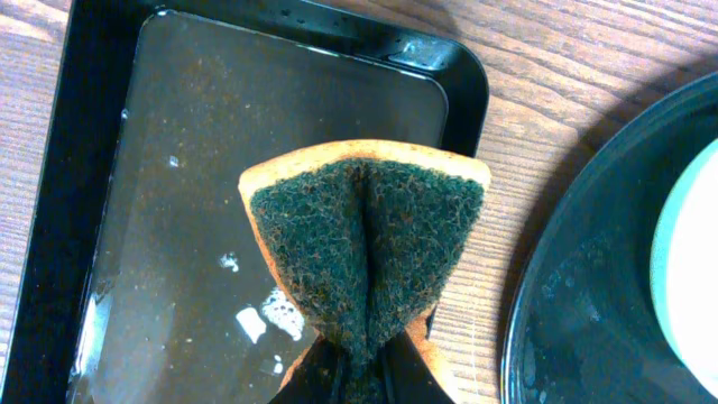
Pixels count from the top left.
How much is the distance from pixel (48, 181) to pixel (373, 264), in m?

Roughly 0.15 metres.

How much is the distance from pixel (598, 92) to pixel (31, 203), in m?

Roughly 0.33 metres.

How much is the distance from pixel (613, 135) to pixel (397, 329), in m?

Roughly 0.22 metres.

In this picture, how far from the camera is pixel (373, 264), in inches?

I'd say 3 inches.

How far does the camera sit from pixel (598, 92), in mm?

220 millimetres from the camera.

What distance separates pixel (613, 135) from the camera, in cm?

Roughly 22 centimetres.

